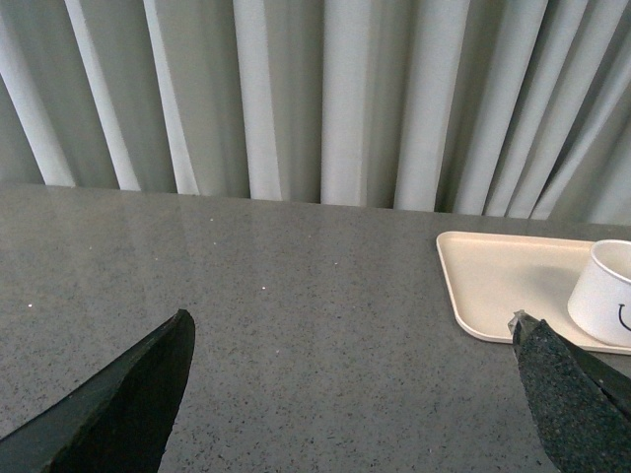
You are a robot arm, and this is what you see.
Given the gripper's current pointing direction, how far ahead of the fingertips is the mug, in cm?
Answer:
23.5 cm.
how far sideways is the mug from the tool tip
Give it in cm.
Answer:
28.2 cm to the right.
